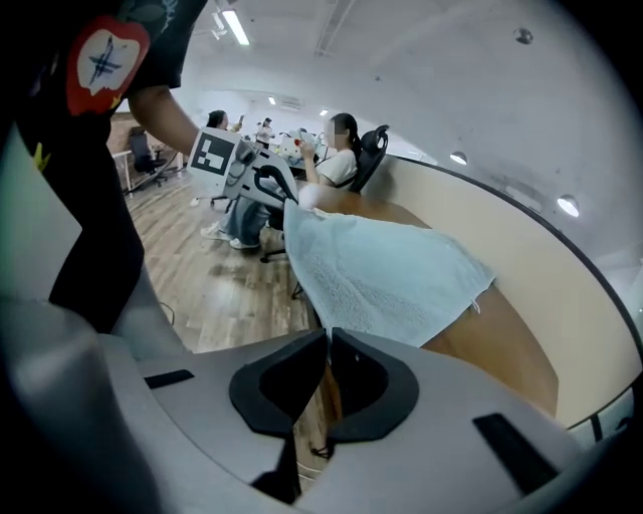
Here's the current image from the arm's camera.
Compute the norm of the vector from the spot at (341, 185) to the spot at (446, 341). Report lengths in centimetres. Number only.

91.0

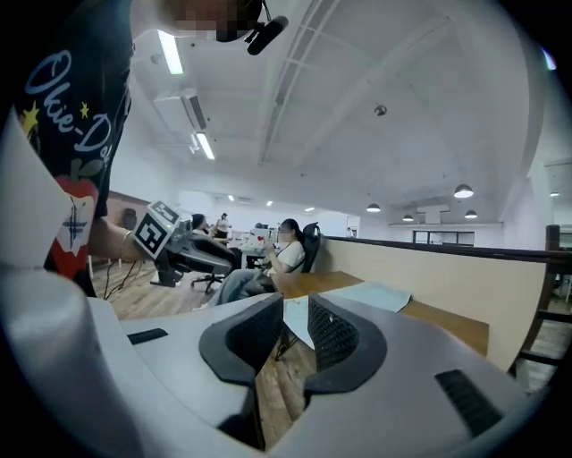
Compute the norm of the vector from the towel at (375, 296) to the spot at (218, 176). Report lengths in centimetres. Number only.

496.4

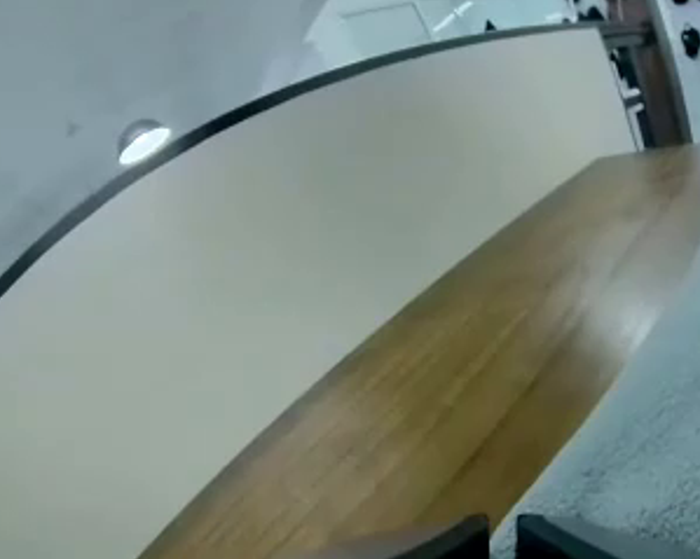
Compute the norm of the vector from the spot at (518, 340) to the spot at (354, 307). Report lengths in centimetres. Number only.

19.6

